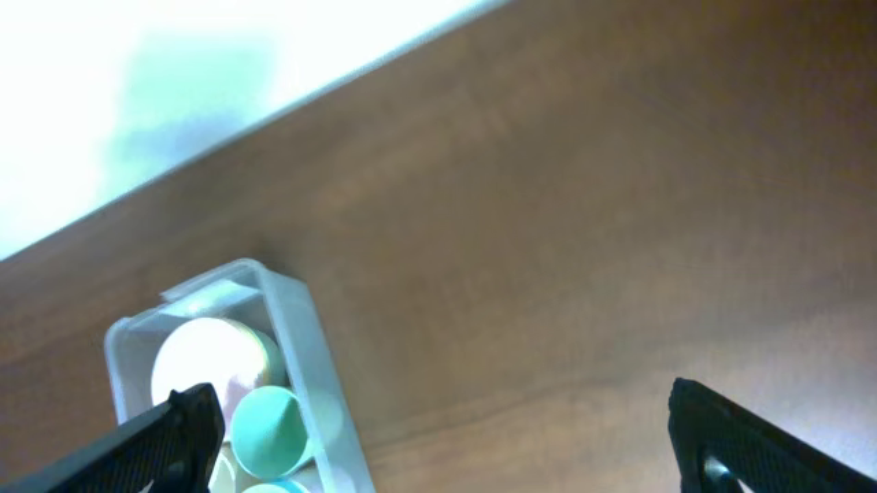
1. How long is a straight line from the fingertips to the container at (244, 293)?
about 430 millimeters
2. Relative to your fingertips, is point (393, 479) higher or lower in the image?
lower
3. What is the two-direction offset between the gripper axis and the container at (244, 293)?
205 millimeters to the left and 173 millimeters down
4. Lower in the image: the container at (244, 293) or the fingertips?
the fingertips
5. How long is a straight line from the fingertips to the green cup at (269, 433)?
about 369 millimeters
